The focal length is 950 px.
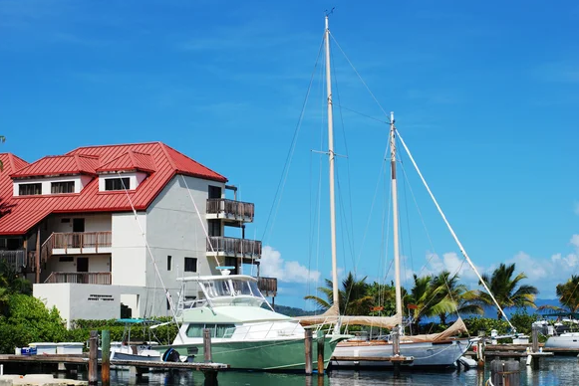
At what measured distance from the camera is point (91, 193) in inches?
2601

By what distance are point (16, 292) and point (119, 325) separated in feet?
20.8

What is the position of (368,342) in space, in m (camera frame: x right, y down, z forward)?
(4.22, 8.05, 51.09)

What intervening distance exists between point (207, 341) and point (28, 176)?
96.3ft

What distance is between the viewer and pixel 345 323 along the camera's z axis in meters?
54.2

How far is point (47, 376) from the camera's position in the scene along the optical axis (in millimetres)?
41004

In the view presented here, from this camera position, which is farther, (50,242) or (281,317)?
(50,242)

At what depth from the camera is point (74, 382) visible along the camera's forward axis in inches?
1591

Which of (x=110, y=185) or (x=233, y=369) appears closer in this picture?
(x=233, y=369)

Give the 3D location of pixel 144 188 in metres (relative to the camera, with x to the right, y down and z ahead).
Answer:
(-9.88, -0.31, 65.09)

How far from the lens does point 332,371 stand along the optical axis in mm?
49922

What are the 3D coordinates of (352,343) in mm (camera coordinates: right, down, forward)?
(3383, 8135, 51304)

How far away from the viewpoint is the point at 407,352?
5016 centimetres

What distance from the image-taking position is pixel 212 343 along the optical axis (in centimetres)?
4725

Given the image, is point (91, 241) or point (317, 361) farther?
point (91, 241)

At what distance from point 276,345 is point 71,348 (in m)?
10.3

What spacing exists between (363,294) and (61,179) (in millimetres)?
23158

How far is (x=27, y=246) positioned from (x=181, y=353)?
62.8ft

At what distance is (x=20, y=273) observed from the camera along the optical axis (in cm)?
6061

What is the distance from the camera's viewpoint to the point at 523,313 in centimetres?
7686

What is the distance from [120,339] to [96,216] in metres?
14.1
